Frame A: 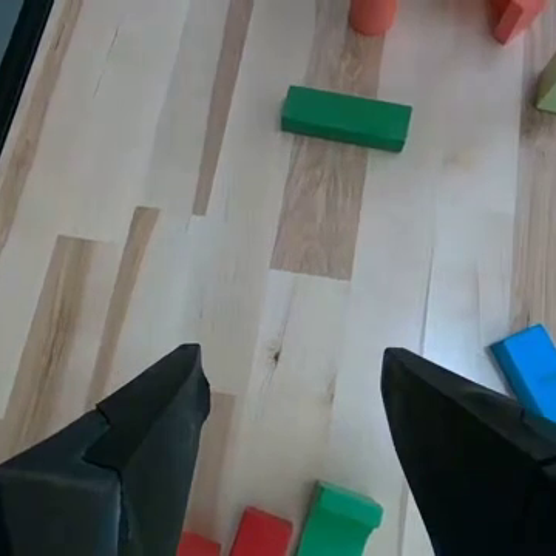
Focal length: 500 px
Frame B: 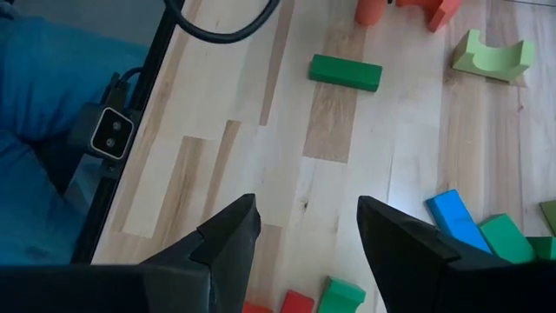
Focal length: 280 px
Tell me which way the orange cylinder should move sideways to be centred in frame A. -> left
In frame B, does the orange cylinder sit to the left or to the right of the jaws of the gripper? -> right
